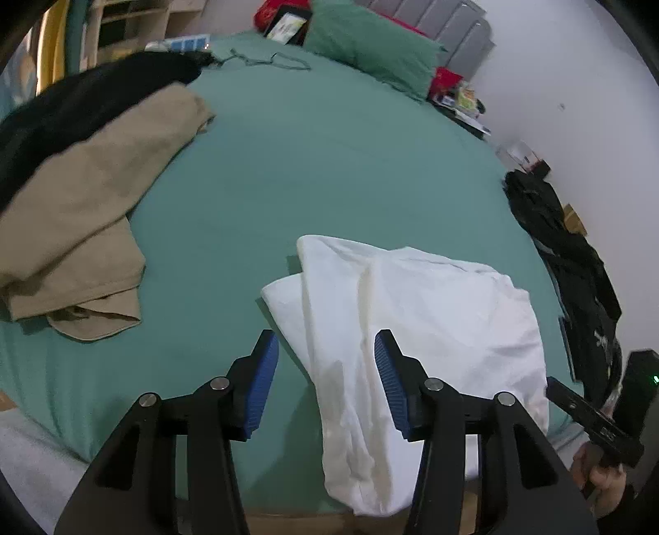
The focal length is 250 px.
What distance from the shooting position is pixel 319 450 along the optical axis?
5.34 inches

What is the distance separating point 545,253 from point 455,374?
1.999 feet

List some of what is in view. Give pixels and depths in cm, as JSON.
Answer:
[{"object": "white shirt", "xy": [416, 313], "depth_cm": 19.9}]

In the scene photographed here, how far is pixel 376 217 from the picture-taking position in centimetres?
28.5

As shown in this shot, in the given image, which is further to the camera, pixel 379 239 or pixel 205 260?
pixel 379 239

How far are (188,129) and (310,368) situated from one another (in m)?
0.273

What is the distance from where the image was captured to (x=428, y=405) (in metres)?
0.066

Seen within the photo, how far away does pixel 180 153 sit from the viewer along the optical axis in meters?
0.226

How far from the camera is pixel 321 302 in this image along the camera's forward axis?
0.175 meters

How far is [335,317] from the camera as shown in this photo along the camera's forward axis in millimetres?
175

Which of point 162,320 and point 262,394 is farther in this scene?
point 162,320

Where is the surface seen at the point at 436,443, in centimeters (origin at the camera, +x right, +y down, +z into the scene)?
(2.8, 4.4, 4.8)

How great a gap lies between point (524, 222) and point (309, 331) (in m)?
0.724

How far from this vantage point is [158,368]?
0.408ft

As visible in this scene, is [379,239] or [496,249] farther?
[496,249]

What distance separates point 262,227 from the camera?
0.216 metres

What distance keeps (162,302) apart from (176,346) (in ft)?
0.109

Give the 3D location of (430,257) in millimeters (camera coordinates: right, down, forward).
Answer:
(113, -12, 263)
